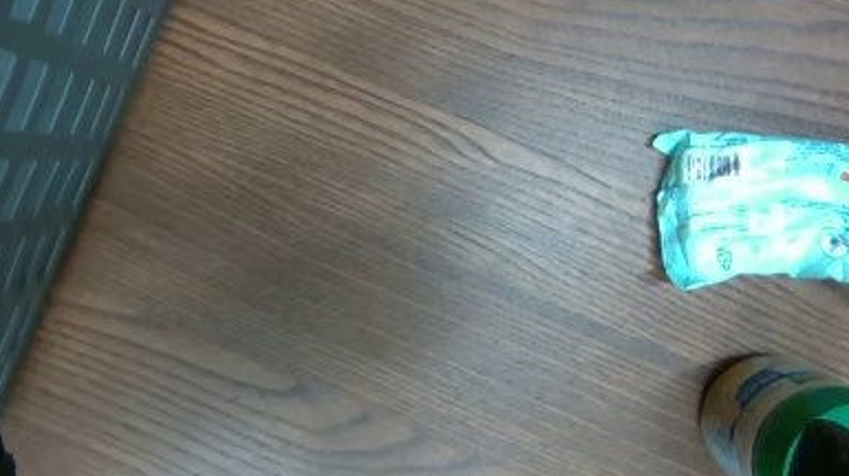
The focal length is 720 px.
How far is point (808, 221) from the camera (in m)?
0.337
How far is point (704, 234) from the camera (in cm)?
34.7
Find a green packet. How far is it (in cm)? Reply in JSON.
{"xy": [794, 208], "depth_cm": 33.8}
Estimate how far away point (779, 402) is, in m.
0.312
